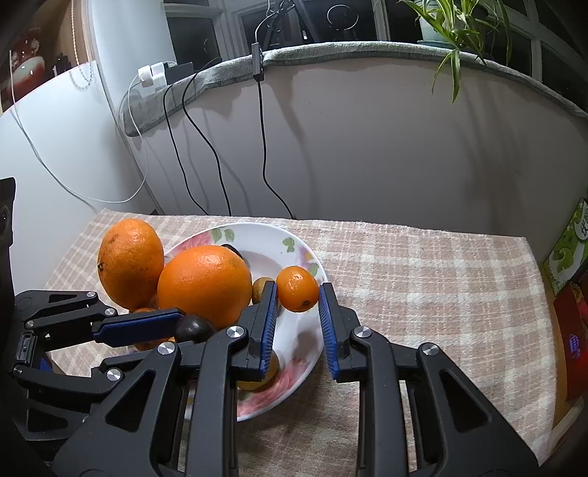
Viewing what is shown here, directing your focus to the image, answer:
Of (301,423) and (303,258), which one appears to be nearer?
(301,423)

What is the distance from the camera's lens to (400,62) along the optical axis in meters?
0.227

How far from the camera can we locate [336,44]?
9.24 inches

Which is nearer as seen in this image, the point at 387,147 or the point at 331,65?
the point at 331,65

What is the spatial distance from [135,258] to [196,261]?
0.048m

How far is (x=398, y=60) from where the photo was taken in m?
0.226

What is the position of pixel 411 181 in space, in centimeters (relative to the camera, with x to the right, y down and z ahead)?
(20.5, -8.9, 35.6)

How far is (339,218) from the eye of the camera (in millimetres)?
462

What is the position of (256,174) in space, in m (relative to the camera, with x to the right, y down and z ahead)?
(-0.079, -0.117, 0.444)

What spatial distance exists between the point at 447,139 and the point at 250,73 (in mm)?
334

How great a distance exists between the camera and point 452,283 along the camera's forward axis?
16.1 cm

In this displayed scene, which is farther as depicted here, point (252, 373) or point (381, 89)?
point (381, 89)

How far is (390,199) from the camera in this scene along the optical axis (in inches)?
15.57

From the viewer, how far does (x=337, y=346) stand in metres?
0.073

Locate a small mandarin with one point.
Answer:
[297, 289]

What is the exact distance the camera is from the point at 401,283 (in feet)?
0.575

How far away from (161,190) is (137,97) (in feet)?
0.971

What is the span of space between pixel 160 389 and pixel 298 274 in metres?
0.091
